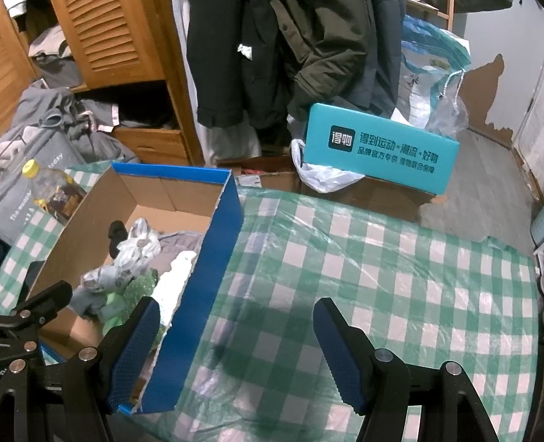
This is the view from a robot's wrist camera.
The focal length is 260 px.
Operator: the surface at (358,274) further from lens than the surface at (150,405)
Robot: yep
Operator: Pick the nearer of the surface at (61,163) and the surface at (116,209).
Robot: the surface at (116,209)
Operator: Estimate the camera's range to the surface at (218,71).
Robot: 20.6 inches
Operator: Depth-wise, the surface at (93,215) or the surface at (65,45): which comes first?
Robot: the surface at (93,215)
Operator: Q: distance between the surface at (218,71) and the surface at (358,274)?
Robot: 20.0 inches
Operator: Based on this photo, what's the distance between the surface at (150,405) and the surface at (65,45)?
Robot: 47.0 inches
